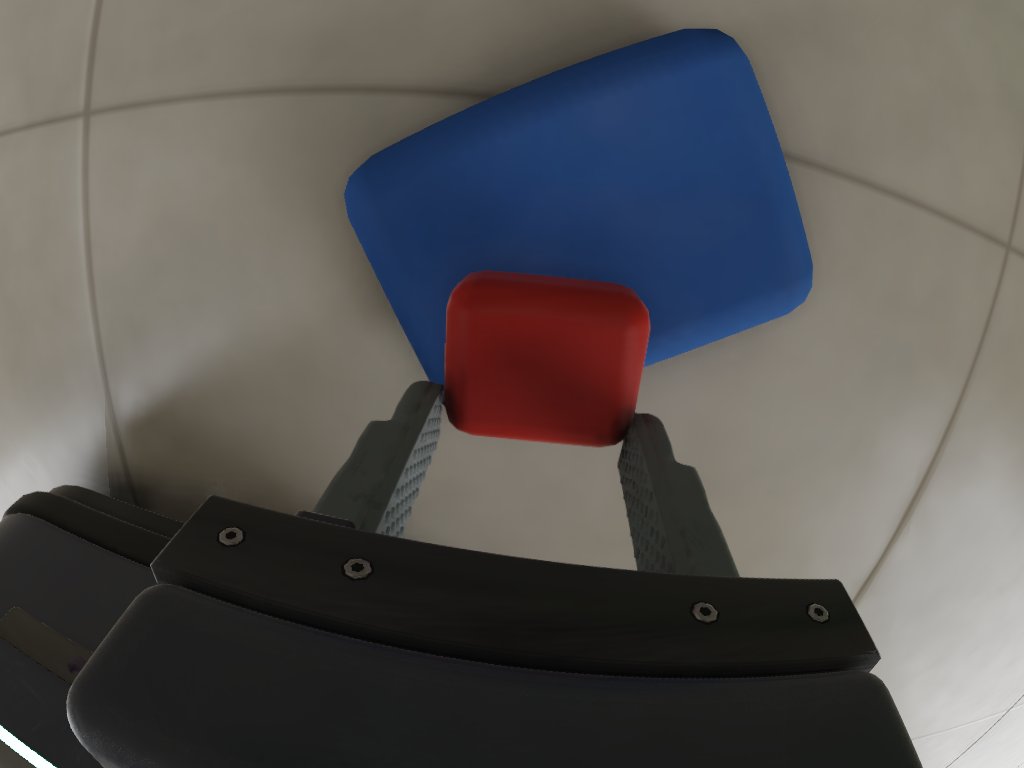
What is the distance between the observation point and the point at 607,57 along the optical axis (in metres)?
0.166

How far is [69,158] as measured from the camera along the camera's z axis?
236mm

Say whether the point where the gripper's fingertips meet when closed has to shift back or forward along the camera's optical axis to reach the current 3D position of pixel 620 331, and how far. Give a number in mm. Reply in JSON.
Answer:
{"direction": "back", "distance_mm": 24}

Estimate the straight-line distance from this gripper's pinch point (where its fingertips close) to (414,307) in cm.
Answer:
7.5

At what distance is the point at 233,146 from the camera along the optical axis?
0.768 feet

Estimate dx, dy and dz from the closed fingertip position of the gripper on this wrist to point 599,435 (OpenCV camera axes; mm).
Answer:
(19, 2, -11)

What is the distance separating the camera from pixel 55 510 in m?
0.257

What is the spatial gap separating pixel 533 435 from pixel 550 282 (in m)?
0.045

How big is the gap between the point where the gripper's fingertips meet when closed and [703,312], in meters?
0.086

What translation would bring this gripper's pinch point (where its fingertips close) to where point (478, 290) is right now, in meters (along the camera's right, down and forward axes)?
(-0.016, -0.039, -0.022)

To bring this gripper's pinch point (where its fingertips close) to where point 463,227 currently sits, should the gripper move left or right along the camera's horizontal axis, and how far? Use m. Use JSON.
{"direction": "left", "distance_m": 0.025}

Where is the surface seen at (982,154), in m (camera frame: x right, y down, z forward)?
(0.279, -0.136, 0.195)

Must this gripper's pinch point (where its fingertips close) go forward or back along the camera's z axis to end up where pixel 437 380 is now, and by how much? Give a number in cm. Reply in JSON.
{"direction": "forward", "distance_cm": 5.6}

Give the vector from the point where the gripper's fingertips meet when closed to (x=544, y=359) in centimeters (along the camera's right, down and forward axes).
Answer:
(0.2, -2.0, -2.0)

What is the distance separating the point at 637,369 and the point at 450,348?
0.177 feet

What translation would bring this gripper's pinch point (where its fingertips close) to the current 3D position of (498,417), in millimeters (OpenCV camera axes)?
(-11, -3, -12)

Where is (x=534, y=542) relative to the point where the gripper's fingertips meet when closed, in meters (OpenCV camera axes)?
(0.008, 0.089, 0.159)

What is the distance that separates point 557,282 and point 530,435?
46 millimetres

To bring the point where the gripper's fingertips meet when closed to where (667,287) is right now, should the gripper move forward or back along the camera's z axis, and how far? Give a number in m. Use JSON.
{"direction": "forward", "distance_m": 0.028}

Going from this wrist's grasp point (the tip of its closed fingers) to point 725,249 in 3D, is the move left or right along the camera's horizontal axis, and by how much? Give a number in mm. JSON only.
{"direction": "right", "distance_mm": 75}
